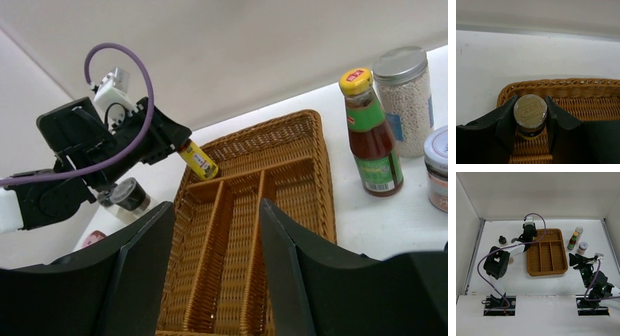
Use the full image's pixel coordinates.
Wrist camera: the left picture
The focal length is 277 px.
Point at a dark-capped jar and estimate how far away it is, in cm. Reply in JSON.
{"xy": [128, 199], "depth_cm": 52.0}
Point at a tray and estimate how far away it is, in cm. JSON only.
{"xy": [295, 190], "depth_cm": 47.0}
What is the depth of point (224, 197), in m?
0.500
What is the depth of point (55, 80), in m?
0.857
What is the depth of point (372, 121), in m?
0.309
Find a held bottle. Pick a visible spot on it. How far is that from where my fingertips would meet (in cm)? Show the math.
Where the fingertips would meet: pixel (216, 206), depth ≈ 14.9 cm
Held bottle: pixel (197, 160), depth ≈ 52.5 cm
Forward = object depth - fingertip depth = 52.5 - 14.9 = 37.6 cm
Right of the fingertips ≈ -4.7 cm
Down from the fingertips ≈ -3.8 cm
Straight-line distance = √(forward² + right² + down²) = √(37.6² + (-4.7)² + (-3.8)²) = 38.1 cm
